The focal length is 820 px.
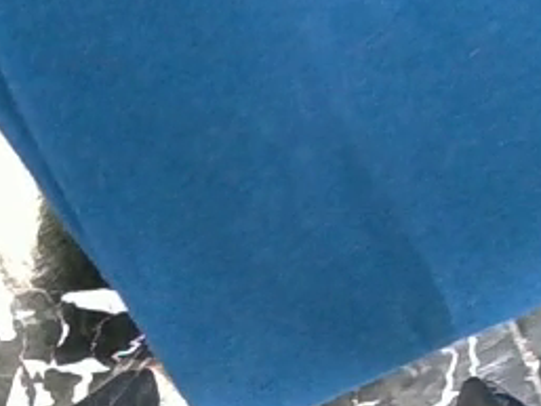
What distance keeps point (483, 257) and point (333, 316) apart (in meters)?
0.030

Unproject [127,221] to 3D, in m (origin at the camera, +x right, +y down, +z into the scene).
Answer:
(-0.025, 0.004, 0.148)

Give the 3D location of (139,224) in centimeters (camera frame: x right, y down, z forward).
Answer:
(-2.3, 0.4, 14.8)

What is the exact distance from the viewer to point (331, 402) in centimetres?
16.5

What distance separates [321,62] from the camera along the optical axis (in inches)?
5.62

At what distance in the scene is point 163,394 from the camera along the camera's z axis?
162 mm

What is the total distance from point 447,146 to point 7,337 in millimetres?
89

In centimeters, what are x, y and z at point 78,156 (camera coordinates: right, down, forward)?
(-3.3, -0.8, 14.5)

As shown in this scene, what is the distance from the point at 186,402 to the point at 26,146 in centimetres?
5.6

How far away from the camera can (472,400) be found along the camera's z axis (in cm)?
14.4

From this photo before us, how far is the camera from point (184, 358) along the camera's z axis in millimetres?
156

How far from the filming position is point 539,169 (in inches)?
5.89

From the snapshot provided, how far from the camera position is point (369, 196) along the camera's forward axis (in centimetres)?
14.9

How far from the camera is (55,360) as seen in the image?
0.158 metres

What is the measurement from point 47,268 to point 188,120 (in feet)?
0.126

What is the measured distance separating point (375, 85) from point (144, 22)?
40 mm

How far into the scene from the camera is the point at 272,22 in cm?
14.0

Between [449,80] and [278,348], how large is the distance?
0.192 feet
